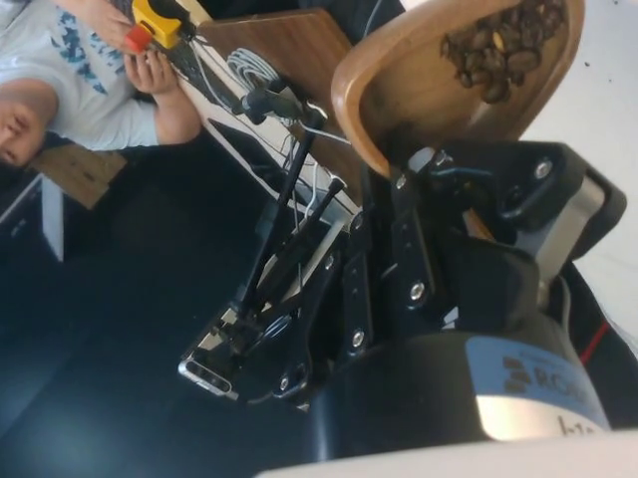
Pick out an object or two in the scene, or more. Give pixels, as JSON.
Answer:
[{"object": "wooden bowl", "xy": [429, 71]}]

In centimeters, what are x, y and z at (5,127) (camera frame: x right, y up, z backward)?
(-76.2, 29.3, -147.6)

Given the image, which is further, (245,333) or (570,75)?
(245,333)

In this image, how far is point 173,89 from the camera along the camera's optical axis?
4.910ft

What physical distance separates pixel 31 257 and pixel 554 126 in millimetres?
3467

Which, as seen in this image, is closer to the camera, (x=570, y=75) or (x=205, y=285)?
(x=570, y=75)

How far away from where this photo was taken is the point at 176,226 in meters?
2.692

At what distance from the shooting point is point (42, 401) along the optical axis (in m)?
2.397

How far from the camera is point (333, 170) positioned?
1154mm

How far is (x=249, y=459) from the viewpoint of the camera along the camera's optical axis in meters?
1.643

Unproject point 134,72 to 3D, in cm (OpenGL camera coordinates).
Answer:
(-43.2, 41.0, -141.1)

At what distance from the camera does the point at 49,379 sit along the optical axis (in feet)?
8.134

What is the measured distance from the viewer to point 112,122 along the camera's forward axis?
167.9 cm

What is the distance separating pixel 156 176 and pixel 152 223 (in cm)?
36.8

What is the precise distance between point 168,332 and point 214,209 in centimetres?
60.0

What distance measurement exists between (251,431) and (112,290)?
4.098ft

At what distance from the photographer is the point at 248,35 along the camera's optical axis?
869mm

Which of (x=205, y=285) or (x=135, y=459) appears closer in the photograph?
(x=135, y=459)
